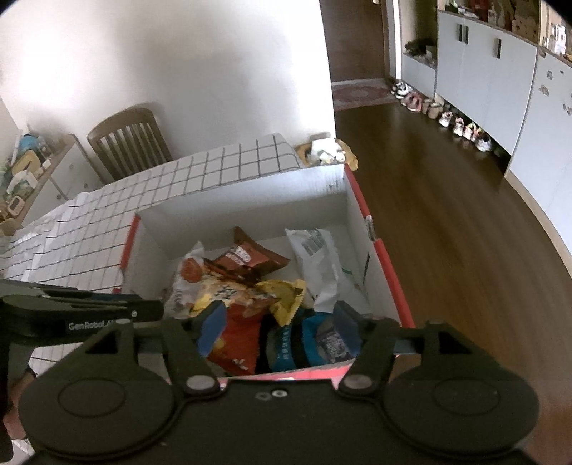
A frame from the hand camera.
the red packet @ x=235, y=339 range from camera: 22.8 cm
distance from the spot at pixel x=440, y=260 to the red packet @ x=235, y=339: 116.4 cm
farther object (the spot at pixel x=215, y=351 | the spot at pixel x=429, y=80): The spot at pixel x=429, y=80
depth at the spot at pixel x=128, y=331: 7.5 cm
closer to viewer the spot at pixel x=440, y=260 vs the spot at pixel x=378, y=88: The spot at pixel x=440, y=260
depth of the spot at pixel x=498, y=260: 100.4 cm
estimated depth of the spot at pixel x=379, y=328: 8.5 cm
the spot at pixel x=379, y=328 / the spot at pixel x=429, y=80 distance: 259.3 cm
